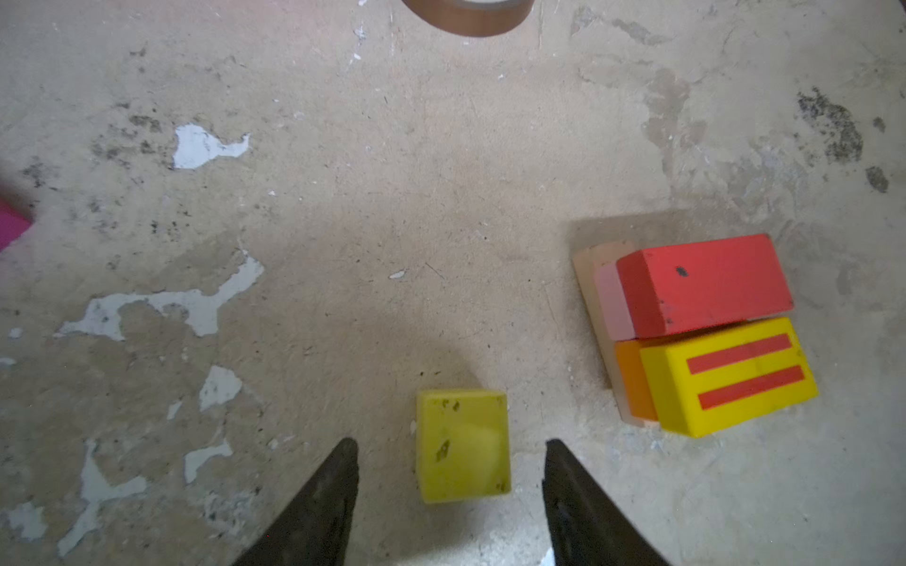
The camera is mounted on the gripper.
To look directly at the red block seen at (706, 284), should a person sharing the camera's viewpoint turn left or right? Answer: right
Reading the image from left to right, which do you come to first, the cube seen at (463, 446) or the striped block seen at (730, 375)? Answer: the cube
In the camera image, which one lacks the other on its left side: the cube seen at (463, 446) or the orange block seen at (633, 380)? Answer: the cube
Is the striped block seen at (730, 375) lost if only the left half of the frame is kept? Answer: yes
